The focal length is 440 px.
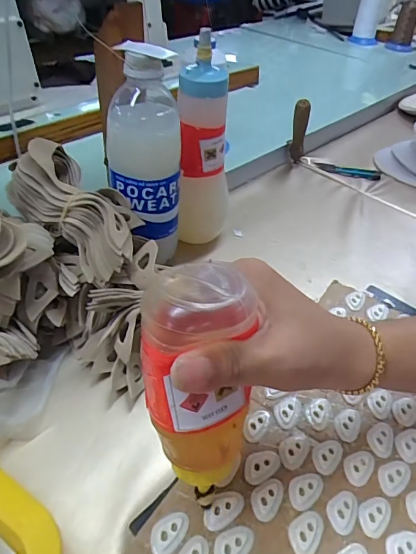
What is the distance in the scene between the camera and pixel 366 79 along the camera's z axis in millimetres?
1015

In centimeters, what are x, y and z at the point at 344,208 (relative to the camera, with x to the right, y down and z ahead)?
(17.8, -9.0, 58.1)

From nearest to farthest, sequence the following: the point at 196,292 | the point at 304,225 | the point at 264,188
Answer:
the point at 196,292 → the point at 304,225 → the point at 264,188

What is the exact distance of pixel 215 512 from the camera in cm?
25.9

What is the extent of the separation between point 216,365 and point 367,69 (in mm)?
1040

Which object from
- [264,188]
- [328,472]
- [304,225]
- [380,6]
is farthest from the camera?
[380,6]

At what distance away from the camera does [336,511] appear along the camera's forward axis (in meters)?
0.264

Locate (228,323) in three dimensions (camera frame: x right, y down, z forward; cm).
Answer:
(0.9, 2.0, 18.8)

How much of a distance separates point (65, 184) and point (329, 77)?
85.4 cm

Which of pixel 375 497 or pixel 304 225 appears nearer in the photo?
pixel 375 497

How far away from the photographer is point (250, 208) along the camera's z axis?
55.4 cm

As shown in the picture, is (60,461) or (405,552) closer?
(405,552)

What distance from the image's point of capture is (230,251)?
48.9 centimetres

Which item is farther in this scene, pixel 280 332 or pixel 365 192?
pixel 365 192

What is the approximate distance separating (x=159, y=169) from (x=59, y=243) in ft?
0.354

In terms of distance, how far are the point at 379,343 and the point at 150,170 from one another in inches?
9.57

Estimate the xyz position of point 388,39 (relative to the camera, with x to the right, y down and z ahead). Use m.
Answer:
(0.451, -0.592, 1.106)

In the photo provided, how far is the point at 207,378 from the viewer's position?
0.185 metres

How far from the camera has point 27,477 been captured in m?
0.293

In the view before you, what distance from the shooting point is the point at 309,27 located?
118.0 centimetres

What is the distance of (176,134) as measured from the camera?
15.08 inches

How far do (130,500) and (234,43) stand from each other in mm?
1078

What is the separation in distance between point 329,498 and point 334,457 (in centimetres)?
2.7
